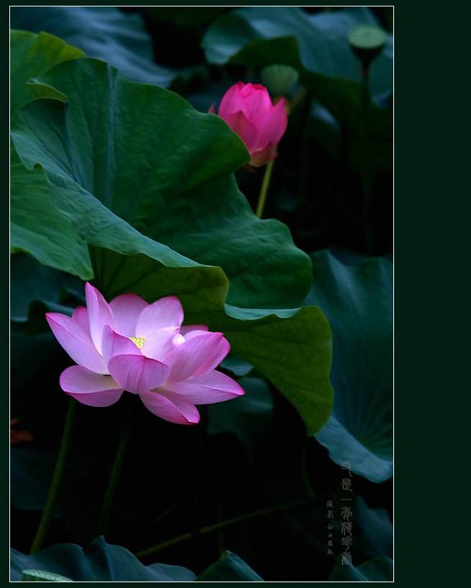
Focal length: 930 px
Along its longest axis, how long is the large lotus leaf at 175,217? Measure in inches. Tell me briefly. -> Around 20.8 inches long.
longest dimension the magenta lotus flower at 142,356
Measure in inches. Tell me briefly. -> 8.0 inches.
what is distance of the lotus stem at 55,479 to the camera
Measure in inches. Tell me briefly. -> Approximately 42.3 inches.
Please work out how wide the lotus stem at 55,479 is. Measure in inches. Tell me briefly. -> Close to 0.4 inches.
